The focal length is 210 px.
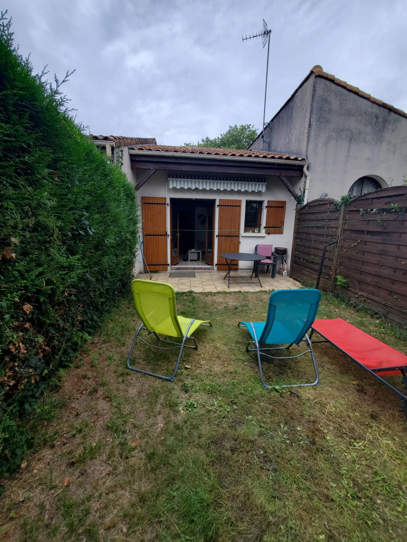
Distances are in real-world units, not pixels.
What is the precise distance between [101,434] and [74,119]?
3.15 m

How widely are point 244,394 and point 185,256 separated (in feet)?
25.9

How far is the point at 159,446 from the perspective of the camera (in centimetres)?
153

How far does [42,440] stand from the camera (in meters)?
1.51

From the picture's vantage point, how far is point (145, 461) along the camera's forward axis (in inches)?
56.4

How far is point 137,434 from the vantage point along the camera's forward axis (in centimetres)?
162

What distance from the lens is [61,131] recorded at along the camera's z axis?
1.92 meters

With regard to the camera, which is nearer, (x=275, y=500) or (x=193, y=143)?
(x=275, y=500)

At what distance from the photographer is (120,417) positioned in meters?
1.75

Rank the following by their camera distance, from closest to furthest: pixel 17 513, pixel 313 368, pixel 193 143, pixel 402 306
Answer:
pixel 17 513
pixel 313 368
pixel 402 306
pixel 193 143

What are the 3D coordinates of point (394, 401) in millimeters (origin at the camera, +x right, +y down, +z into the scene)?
(1818, 1246, 2021)

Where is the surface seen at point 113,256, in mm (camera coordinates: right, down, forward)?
(-1425, -229, 3357)

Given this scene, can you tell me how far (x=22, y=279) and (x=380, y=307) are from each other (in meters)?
5.01

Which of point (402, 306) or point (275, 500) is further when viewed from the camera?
point (402, 306)

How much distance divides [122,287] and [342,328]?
3.76 m

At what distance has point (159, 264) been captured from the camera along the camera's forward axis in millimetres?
6957

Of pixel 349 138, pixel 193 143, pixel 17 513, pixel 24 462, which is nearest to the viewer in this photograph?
pixel 17 513

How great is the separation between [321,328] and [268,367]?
92cm

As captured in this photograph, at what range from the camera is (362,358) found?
85.2 inches

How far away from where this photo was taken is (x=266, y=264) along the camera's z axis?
685 centimetres

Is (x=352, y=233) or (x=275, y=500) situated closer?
(x=275, y=500)

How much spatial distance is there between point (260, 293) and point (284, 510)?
4101 millimetres

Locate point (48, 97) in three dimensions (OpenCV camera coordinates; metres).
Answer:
(-1.25, -1.40, 1.72)
